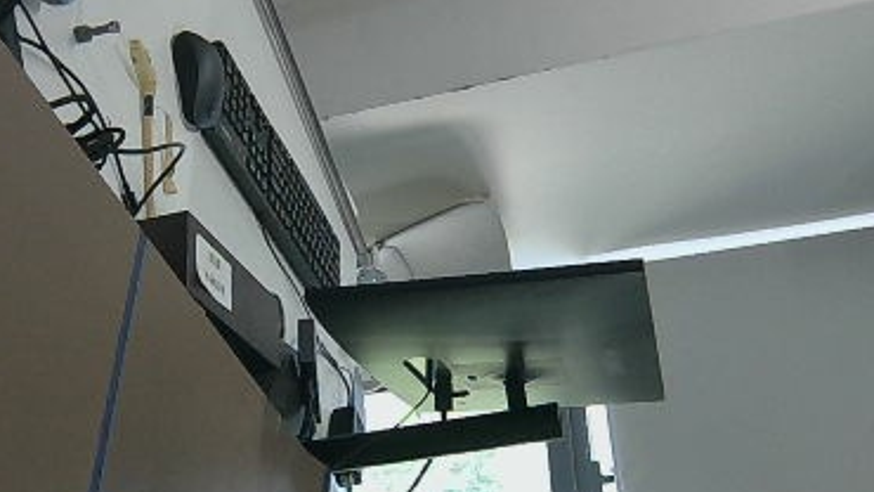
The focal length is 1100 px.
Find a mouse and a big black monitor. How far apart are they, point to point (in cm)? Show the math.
Mouse: pixel (197, 62), depth ~ 119.3 cm
Big black monitor: pixel (520, 346), depth ~ 115.3 cm
Offset in the image plane ~ 46.1 cm
Depth offset = 119.3 - 115.3 = 4.0 cm
Distance = sqrt(offset in the image plane**2 + depth offset**2) = sqrt(46.1**2 + 4.0**2) = 46.3 cm
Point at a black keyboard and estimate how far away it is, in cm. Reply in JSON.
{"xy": [244, 140], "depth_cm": 131.0}
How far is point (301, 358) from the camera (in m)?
1.274
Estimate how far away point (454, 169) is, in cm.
259.3
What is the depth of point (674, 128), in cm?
245.3
